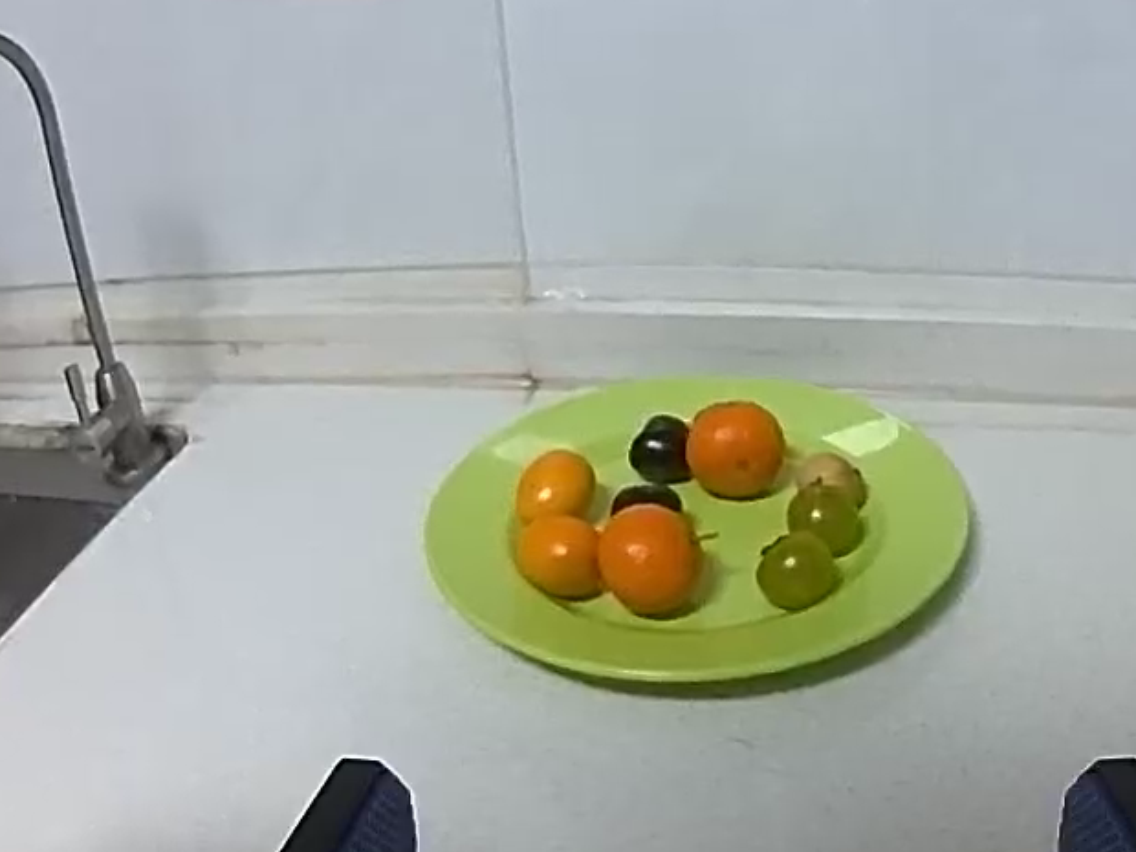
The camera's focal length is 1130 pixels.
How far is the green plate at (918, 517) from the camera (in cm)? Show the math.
True size ≈ 21.7 cm
Edges: (426, 531), (968, 531)
Size in the image = 968 - 426 = 542 px
Distance from the camera = focal length * true size / size in the image = 1130 * 21.7 / 542 = 45.2 cm
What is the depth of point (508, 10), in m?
0.515
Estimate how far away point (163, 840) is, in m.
0.322
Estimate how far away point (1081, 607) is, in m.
0.419
